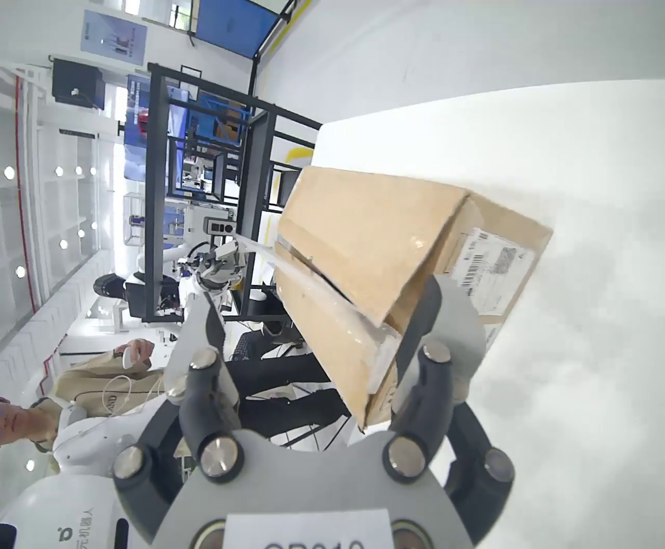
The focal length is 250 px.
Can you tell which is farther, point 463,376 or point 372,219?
point 372,219

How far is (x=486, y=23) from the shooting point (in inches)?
36.43

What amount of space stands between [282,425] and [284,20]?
4.239 m

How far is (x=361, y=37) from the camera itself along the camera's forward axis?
165.1 cm

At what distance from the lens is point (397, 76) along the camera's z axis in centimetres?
134.9

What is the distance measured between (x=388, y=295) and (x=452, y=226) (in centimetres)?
7.0

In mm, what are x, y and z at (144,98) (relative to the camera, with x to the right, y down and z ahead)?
(-2291, -2212, 3008)

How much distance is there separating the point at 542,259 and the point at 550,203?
0.060 meters

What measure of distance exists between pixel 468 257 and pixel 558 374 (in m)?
0.173

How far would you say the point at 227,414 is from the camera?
0.233ft

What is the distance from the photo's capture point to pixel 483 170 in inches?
12.46

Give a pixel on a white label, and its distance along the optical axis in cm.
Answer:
(491, 262), 21.7 cm

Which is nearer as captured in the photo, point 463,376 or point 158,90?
point 463,376

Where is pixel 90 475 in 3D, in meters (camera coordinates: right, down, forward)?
(-0.406, 0.352, 0.400)

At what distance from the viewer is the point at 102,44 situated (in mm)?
2856

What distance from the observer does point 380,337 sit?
0.724ft

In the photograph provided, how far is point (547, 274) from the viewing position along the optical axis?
25.4cm

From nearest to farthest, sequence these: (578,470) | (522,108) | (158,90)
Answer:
(578,470), (522,108), (158,90)
